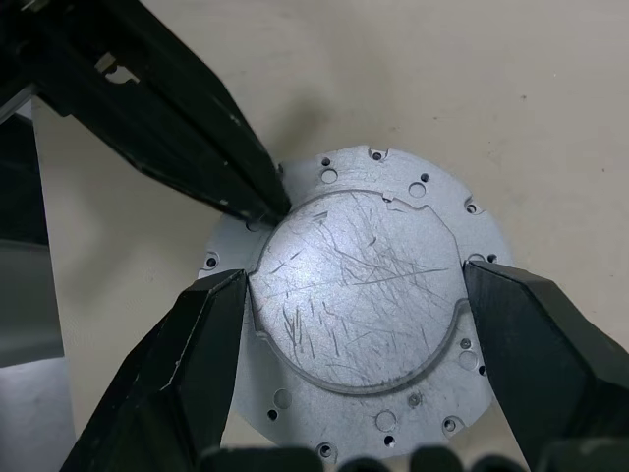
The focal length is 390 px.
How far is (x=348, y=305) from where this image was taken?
0.099m

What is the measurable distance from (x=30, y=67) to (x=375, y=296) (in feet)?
0.322

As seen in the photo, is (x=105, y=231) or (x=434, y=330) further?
(x=105, y=231)

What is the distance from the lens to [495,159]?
0.153 metres

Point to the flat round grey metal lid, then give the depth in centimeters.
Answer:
(358, 294), 9.9 centimeters

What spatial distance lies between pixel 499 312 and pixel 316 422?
0.164ft

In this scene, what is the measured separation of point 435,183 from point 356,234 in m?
0.027

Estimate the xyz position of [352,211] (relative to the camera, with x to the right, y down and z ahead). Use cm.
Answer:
(1.1, -0.7, 10.5)

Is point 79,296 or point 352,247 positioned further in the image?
point 79,296

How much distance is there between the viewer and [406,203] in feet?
0.344

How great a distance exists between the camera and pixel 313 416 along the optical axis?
0.094 metres

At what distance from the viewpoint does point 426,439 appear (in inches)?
3.59

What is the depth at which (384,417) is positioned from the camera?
0.303 feet

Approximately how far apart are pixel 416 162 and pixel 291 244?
42mm

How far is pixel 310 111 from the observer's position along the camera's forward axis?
160 millimetres

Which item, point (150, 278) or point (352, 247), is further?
point (150, 278)

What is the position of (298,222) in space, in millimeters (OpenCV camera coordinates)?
(-3, -4, 105)

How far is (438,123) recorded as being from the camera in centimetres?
15.8
